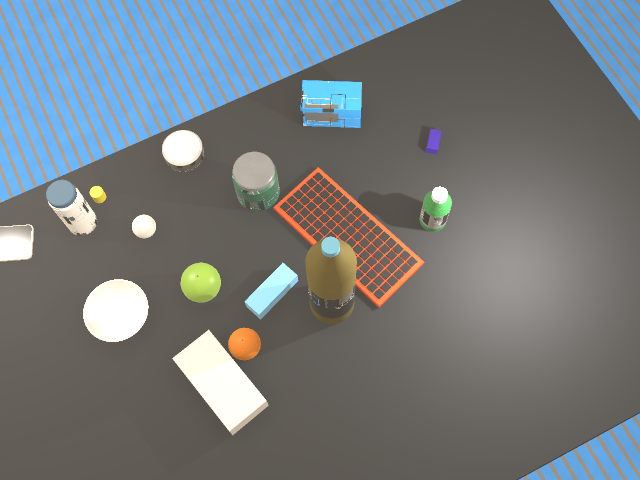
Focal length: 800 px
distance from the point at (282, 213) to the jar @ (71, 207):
41 cm
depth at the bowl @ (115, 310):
159 cm
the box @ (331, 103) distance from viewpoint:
167 cm
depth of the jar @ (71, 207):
153 cm
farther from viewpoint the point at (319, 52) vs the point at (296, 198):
the point at (319, 52)
